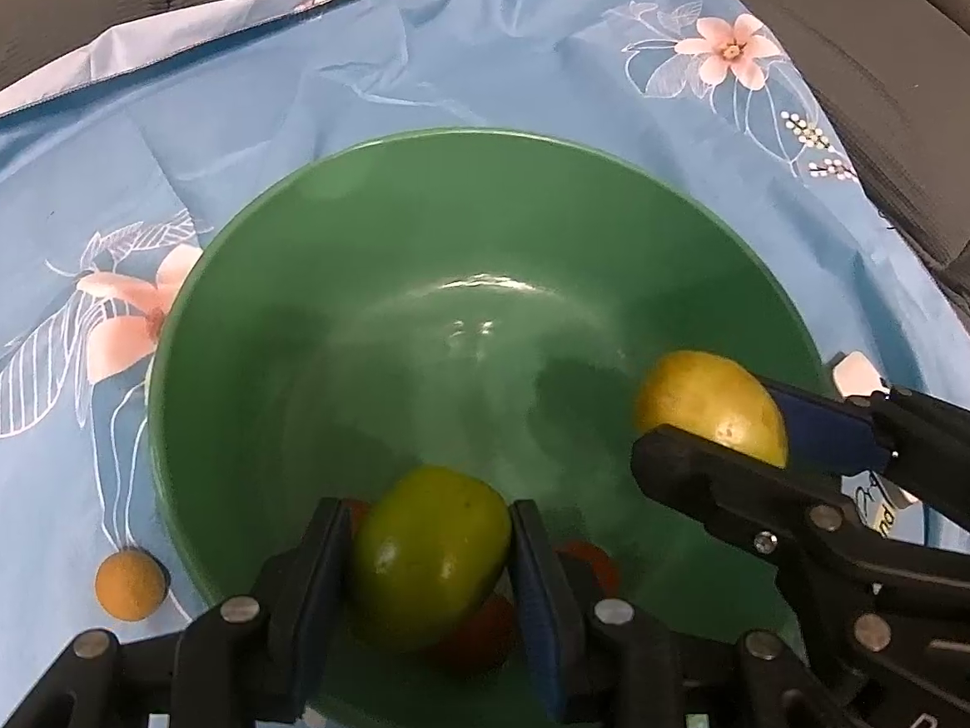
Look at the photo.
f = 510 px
1. If the robot picked up the blue floral cloth at (582, 15) and carried it over to the yellow fruit at (707, 395), would it move up or down in the image?
Down.
2. To bring the green bowl at (466, 301) to the yellow fruit at (707, 395), is the motion to the right or to the left in the image?
Right.
3. With respect to the picture, does the green bowl at (466, 301) head down or up to reach the green fruit at (430, 549)?
Down.
4. If a person carried the green bowl at (466, 301) to the green fruit at (430, 549), would they be moving it farther from the camera or closer to the camera?
Closer.
